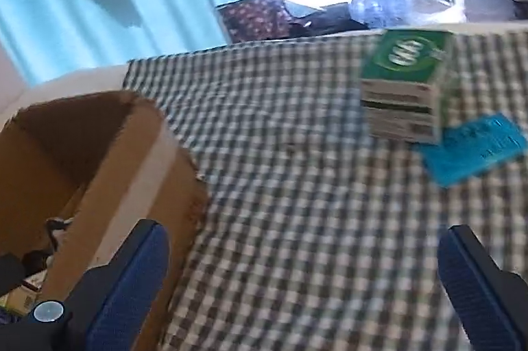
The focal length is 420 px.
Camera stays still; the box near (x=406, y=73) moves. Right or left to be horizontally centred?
left
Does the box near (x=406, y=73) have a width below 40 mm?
No
